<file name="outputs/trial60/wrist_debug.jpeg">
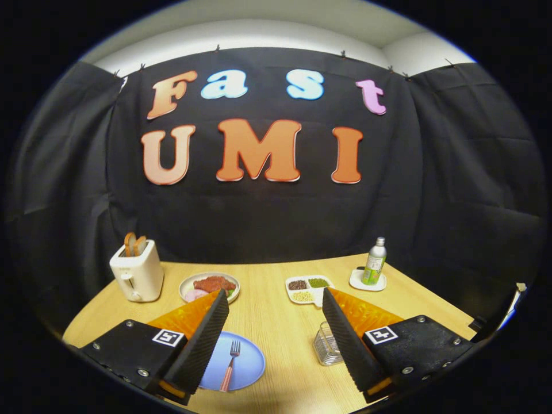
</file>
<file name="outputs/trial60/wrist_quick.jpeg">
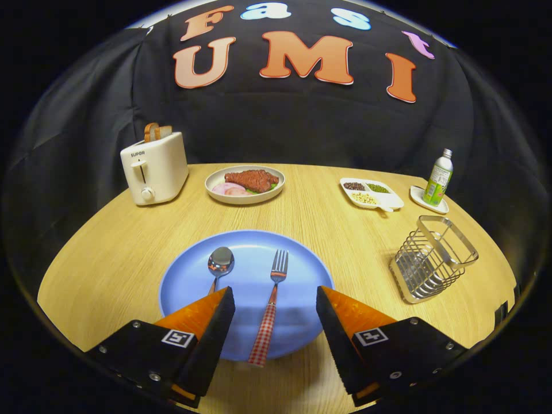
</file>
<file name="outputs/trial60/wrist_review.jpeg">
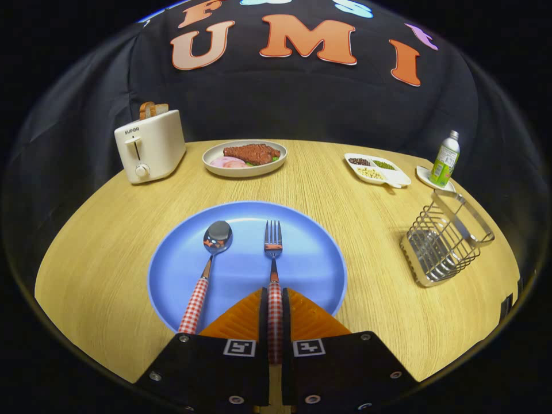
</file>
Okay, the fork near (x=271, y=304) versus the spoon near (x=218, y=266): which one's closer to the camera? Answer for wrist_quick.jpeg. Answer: fork
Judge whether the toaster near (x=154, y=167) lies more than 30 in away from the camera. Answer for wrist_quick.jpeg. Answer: no
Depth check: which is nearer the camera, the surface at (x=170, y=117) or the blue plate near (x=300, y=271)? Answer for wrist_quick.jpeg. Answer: blue plate near (x=300, y=271)
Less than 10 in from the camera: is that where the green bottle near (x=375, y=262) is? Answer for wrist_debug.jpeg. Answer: no
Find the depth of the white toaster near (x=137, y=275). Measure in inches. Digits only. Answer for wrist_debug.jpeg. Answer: 14.6
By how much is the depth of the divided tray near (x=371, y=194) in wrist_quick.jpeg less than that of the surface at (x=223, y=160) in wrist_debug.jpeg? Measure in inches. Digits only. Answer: 12.4
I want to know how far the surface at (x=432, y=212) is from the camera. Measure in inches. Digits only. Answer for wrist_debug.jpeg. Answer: 28.9
